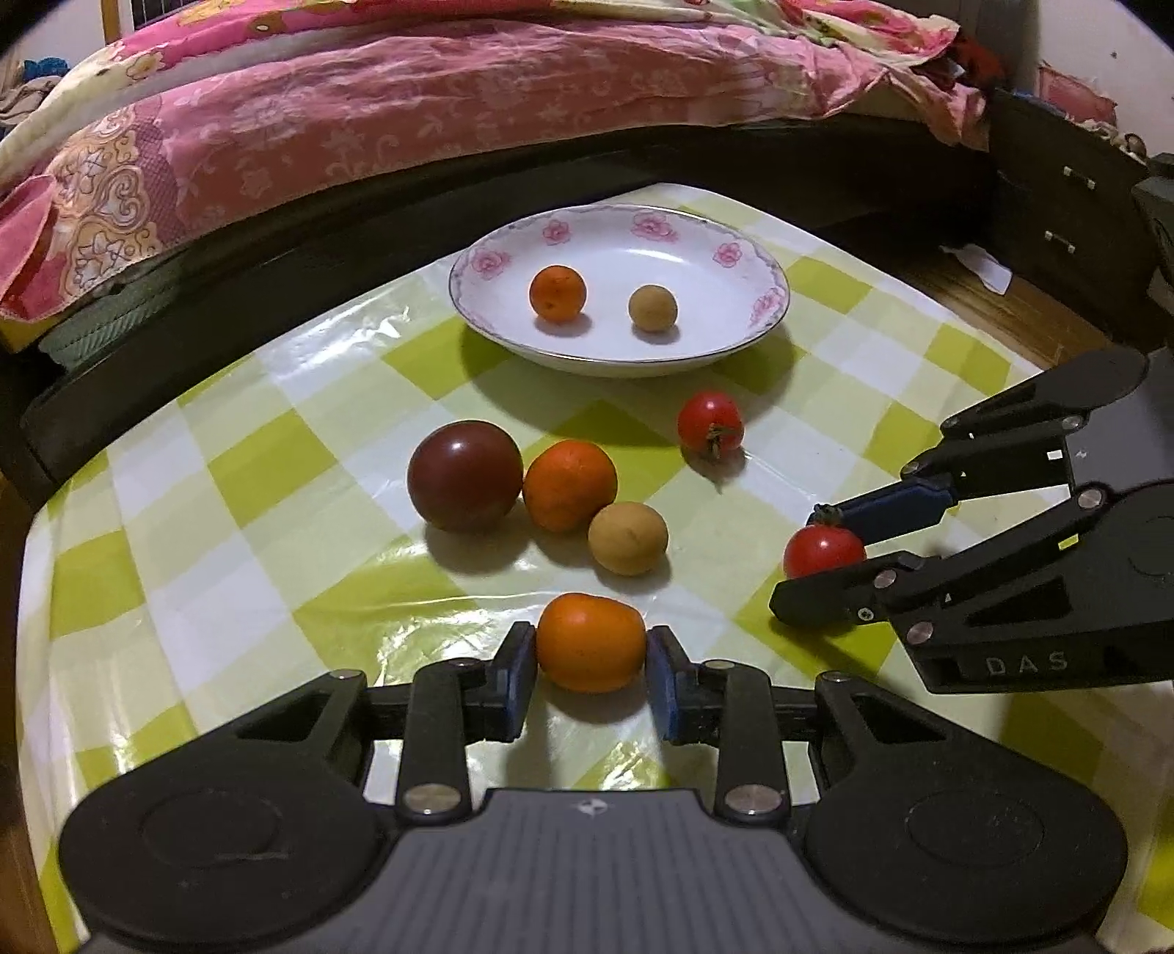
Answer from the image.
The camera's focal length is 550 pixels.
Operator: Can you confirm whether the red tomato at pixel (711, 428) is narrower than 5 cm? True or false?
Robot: true
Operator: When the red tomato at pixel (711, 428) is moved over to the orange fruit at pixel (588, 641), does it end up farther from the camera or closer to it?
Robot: closer
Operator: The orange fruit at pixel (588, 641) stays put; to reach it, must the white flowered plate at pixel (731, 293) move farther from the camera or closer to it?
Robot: closer
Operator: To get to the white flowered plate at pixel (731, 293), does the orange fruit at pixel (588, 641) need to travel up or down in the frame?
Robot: up
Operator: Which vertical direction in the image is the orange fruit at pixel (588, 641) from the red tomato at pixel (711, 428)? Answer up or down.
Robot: down
